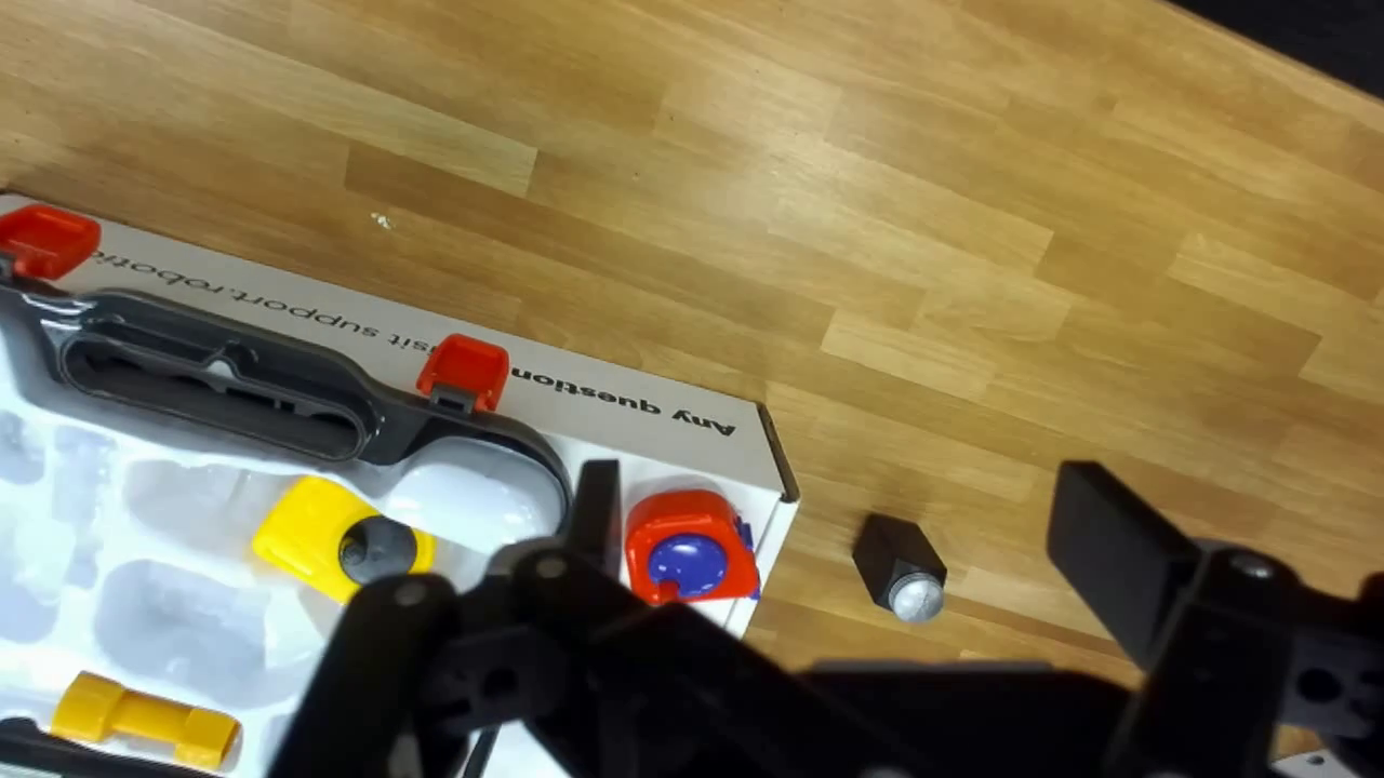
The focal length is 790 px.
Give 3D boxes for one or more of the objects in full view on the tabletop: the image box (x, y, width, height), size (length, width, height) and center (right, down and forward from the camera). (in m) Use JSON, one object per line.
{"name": "black hexagonal object", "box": [852, 513, 95, 98], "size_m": [0.047, 0.027, 0.059], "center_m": [0.124, 0.101, 0.493]}

